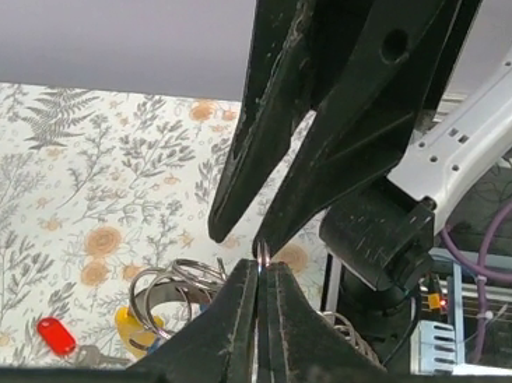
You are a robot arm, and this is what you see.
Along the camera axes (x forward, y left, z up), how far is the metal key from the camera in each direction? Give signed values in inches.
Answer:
20.0, 6.7, -5.5
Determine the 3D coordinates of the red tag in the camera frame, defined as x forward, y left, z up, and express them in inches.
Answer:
20.2, 7.8, -5.0
